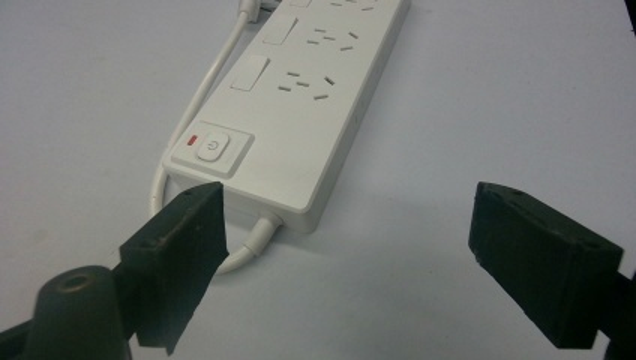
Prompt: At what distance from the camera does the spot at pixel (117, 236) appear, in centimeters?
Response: Roughly 18.0 cm.

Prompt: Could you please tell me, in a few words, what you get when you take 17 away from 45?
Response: It is 28.

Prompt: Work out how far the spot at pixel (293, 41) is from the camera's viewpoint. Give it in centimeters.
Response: Roughly 21.5 cm.

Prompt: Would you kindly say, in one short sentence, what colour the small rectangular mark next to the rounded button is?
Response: The small mark is red.

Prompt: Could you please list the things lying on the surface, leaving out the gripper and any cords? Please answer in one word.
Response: Power-strip

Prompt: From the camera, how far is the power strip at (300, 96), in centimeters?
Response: Roughly 18.8 cm.

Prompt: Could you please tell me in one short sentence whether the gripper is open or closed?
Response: The gripper is open.

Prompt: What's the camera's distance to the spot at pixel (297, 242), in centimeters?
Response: Roughly 16.9 cm.

